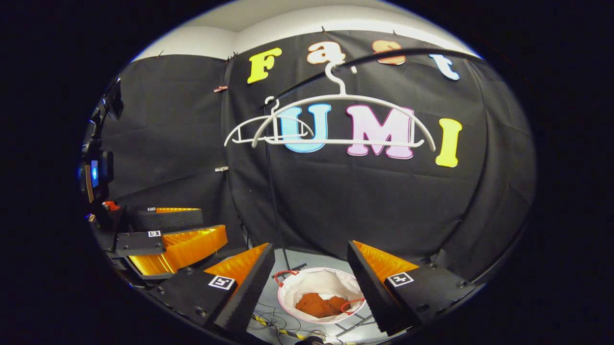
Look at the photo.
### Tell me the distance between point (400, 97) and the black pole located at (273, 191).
Estimated: 88.0 cm.

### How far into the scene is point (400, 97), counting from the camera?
Close to 57.6 cm.

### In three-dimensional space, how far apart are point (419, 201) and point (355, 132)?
Straight line: 57.2 cm.

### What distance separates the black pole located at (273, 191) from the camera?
Around 79.3 cm.

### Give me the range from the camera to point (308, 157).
The depth is 85.8 cm.

